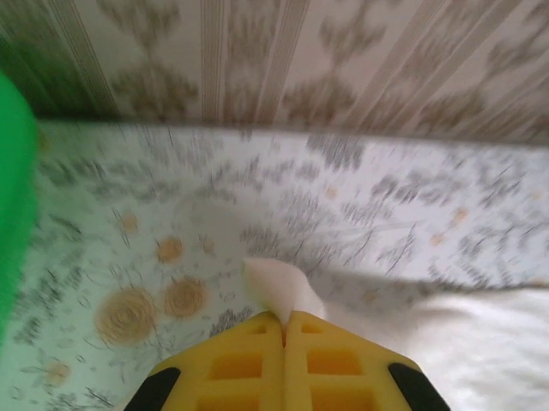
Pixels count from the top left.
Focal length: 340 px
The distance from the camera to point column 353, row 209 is 300mm.
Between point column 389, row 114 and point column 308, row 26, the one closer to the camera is point column 308, row 26.
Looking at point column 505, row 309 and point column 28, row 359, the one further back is point column 505, row 309.
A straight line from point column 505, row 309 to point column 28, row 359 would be 376mm long.
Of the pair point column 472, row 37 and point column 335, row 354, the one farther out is point column 472, row 37.
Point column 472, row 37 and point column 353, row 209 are 159mm apart.
